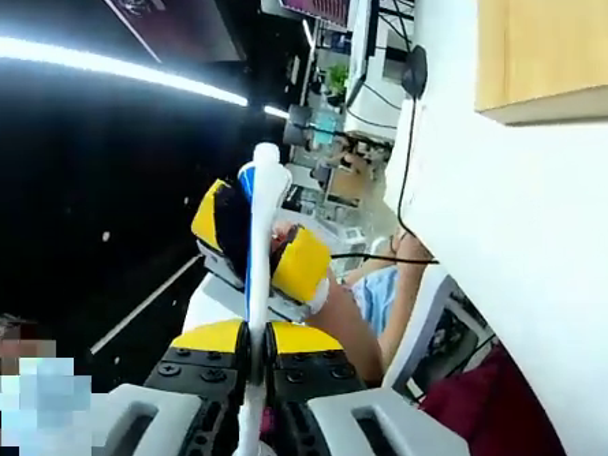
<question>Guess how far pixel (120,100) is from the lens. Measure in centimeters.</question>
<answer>217.9 cm</answer>
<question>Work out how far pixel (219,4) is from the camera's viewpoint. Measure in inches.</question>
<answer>22.8 in</answer>
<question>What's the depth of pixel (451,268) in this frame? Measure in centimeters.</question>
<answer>23.2 cm</answer>
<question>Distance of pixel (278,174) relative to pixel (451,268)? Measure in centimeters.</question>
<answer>19.4 cm</answer>
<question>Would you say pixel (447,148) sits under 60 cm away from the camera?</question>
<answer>yes</answer>
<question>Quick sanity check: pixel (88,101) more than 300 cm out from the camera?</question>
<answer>no</answer>
